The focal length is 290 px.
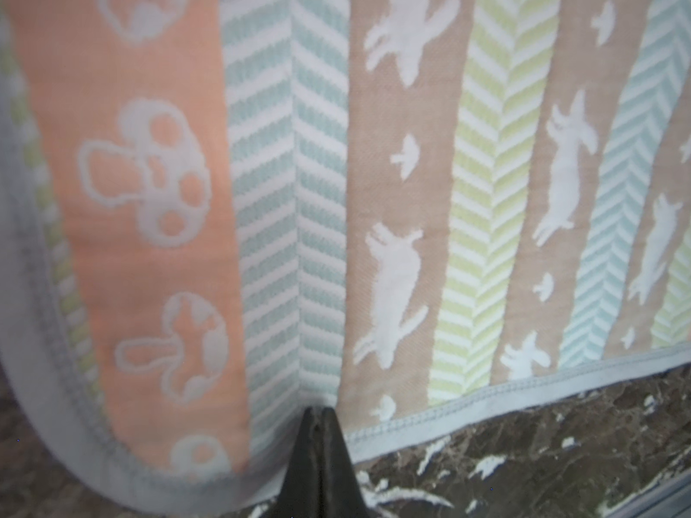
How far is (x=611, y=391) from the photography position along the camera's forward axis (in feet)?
0.556

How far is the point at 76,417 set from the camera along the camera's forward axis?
0.069 m

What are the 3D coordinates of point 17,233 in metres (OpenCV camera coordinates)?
(-0.072, -0.005, 0.056)

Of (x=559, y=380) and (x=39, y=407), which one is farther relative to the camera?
(x=559, y=380)

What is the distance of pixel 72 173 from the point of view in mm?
58

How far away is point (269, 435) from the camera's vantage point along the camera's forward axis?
0.305ft

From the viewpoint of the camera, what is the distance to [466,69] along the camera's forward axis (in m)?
0.087

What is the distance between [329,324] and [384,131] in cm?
5.5

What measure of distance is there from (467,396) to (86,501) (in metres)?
0.135

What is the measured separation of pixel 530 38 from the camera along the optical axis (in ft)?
0.304

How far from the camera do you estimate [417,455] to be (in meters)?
0.125

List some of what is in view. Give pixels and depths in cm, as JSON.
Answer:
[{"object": "towel", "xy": [407, 225], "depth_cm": 9.3}]

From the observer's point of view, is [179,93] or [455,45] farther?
[455,45]

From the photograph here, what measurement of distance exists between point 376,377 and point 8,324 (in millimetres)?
102

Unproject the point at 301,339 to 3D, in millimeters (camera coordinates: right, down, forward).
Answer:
(-14, 23, 88)

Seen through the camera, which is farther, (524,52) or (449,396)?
(449,396)

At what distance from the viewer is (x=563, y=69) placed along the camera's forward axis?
3.94 inches
